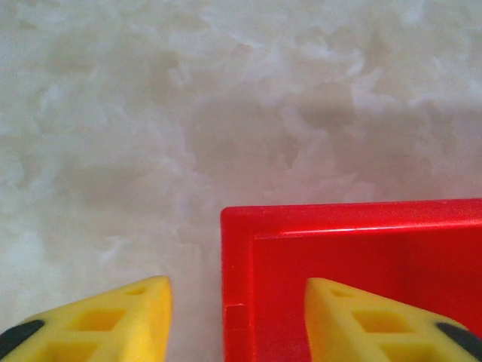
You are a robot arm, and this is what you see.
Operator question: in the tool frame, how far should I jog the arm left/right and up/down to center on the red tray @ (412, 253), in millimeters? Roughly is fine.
right 103 mm, down 42 mm
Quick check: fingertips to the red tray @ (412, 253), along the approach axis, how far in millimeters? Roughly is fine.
approx. 70 mm
